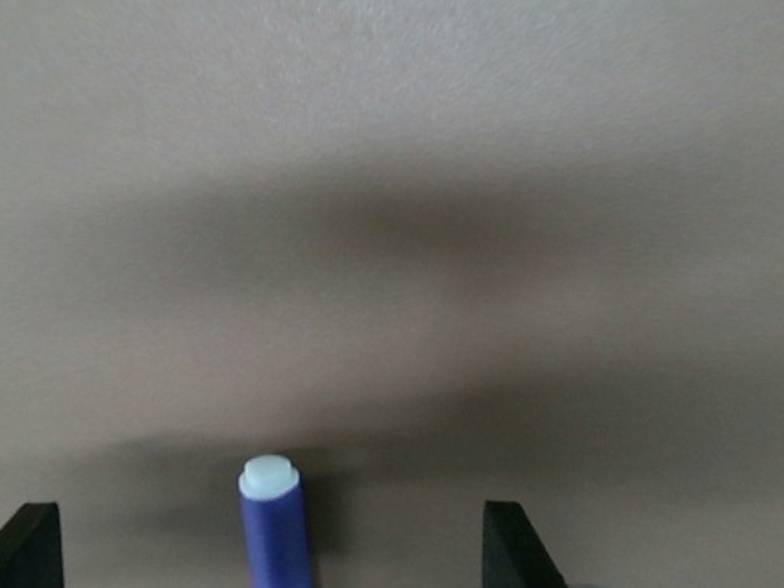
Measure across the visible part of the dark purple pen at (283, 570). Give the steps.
Real size ≈ 1.6 cm
Endpoints: (251, 575), (314, 566)
Apparent size = √((314 - 251)² + (575 - 566)²) = 64 px
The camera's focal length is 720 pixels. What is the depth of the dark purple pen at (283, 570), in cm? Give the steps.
Distance = focal length · real size / apparent size = 720 · 1.6 / 64 = 18.0 cm
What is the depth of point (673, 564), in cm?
17.6
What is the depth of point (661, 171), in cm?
15.5
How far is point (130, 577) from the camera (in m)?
0.20
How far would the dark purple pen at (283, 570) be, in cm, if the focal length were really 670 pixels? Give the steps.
Distance = focal length · real size / apparent size = 670 · 1.6 / 64 = 16.8 cm
